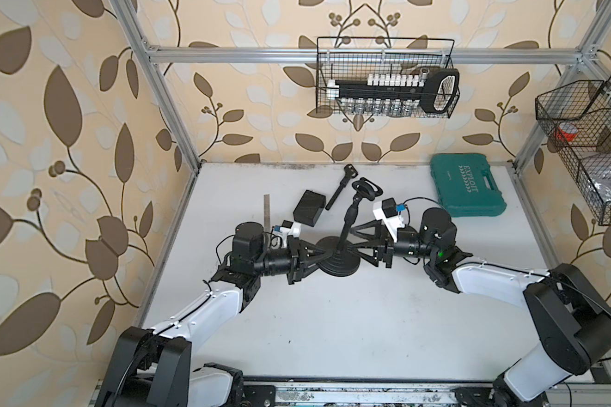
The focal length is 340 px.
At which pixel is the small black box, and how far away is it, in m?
(308, 212), 1.048 m
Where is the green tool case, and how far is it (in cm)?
(466, 181), 110.7 cm
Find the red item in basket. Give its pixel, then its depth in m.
(565, 130), 0.890 m
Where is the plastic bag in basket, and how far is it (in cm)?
(607, 177), 75.4 cm
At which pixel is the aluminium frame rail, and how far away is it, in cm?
(294, 401), 76.6 cm
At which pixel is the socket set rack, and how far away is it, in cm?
(436, 91), 85.1 cm
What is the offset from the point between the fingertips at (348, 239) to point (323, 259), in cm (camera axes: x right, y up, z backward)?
-5.6, -4.4, 1.5
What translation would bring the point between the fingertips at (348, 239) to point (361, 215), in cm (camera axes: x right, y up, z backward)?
2.4, 5.9, 6.3
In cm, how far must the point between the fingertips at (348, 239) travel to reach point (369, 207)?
10.7
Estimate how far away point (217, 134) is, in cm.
117.2
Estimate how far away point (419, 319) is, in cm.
88.8
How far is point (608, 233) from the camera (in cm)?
88.8
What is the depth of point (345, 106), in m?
0.884
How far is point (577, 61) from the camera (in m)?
0.935
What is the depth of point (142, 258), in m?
0.961
